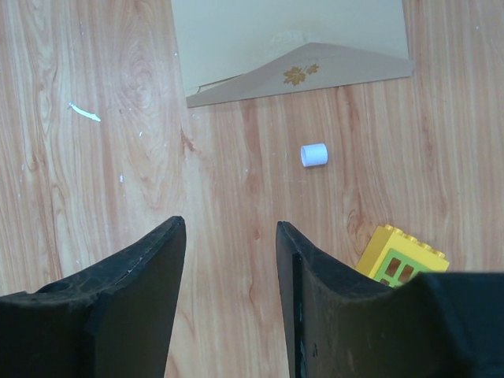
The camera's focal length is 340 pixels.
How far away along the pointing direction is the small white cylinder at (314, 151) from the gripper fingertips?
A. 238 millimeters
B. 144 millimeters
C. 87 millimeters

B

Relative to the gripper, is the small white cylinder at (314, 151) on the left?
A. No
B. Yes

A

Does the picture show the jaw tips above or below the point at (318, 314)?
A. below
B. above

B

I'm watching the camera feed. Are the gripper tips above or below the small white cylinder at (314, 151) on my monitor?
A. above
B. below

B

